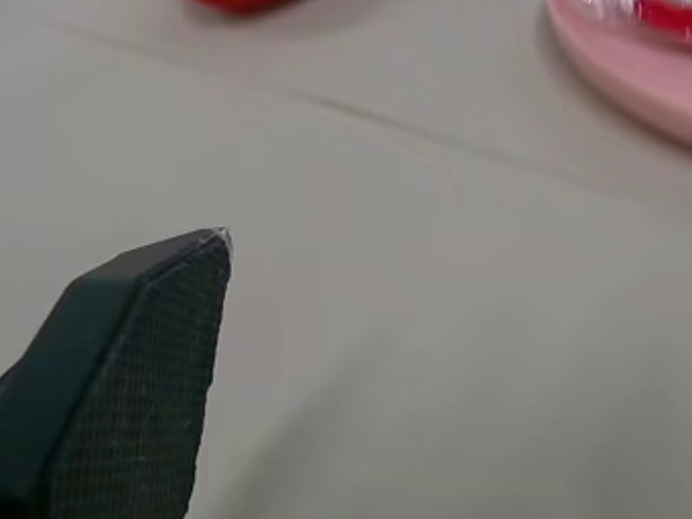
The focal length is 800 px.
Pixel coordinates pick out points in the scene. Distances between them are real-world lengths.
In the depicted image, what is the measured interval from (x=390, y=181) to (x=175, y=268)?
179 millimetres

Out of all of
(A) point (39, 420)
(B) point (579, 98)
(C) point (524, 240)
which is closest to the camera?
(A) point (39, 420)

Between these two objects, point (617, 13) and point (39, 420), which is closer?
point (39, 420)

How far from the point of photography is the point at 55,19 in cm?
35.6

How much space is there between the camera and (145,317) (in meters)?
0.08

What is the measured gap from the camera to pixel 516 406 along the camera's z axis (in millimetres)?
194

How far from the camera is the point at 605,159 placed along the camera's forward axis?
0.865ft

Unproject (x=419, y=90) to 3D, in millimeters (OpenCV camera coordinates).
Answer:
(28, -65, 304)

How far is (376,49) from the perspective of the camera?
329 mm

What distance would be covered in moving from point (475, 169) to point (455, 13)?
0.401 ft

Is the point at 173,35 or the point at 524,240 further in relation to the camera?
the point at 173,35

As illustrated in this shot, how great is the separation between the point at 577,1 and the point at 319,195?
16.2 cm

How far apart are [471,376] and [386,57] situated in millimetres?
166

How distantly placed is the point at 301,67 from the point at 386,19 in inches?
2.13

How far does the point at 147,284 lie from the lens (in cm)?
7.9

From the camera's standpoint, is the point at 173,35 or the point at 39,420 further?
the point at 173,35

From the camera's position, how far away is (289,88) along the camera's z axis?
30.9cm

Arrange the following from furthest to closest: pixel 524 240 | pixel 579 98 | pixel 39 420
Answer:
pixel 579 98 > pixel 524 240 > pixel 39 420

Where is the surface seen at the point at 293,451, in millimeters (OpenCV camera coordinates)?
(-12, 44, 193)

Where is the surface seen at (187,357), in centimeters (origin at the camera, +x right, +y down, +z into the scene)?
(-1.7, 1.0, 9.0)

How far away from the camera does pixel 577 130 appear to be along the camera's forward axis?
10.89 inches

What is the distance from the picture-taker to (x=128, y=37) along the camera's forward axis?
0.34m

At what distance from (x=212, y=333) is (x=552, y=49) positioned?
263mm
